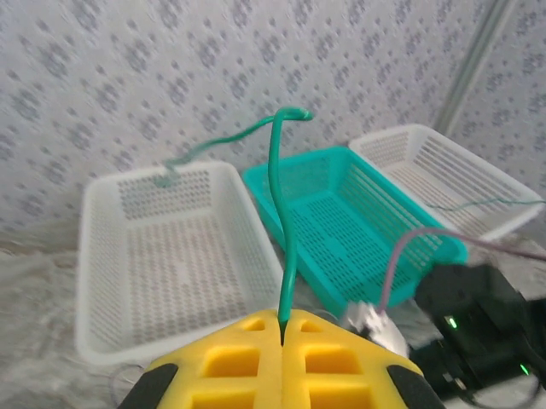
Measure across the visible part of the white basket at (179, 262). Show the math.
Actual span ≈ 26.6 cm
Edge pixels: (78, 272), (272, 248)
Span in pixels = √((272 − 78)² + (272 − 248)²) = 195 px
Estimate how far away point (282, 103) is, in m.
0.703
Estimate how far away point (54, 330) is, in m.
0.487
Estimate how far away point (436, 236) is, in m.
0.580
